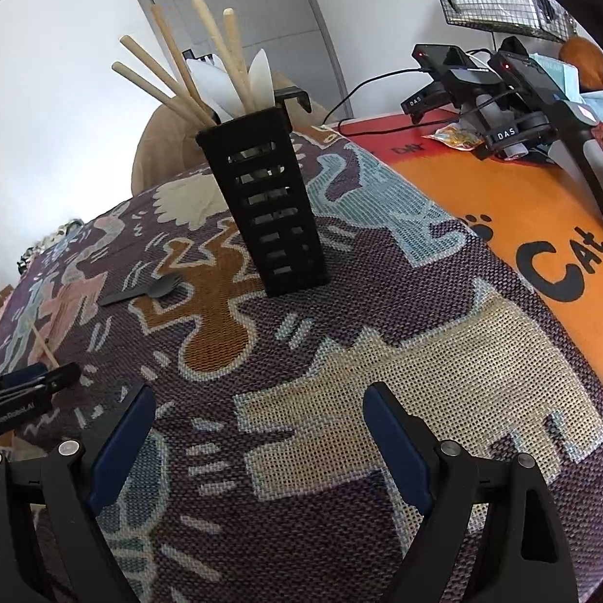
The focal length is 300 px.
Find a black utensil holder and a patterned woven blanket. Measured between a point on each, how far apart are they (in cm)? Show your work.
Black utensil holder: pixel (249, 153), depth ~ 13.3 cm
Patterned woven blanket: pixel (259, 490), depth ~ 11.8 cm
Difference across the image ~ 15.9 cm
Depth difference = 13.3 - 11.8 = 1.5 cm
Total distance = sqrt(difference across the image**2 + depth difference**2) = sqrt(15.9**2 + 1.5**2) = 16.0 cm
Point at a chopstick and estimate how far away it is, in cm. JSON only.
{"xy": [249, 106], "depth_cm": 11.7}
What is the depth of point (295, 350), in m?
0.165
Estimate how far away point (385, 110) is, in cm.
100.8
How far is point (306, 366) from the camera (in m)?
0.155
